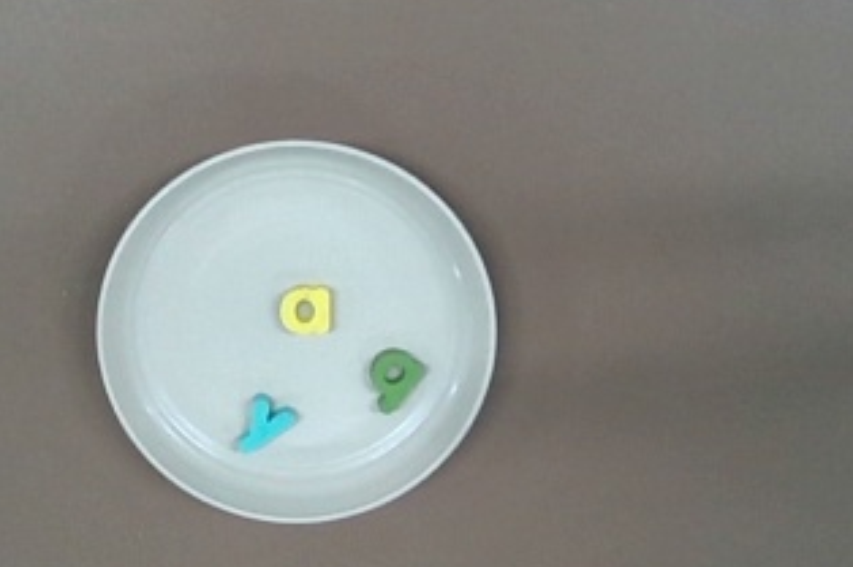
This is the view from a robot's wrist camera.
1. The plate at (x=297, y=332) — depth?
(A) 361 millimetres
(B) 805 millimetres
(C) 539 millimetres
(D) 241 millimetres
(C)
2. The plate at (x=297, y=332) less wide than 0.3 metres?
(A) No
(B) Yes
(B)
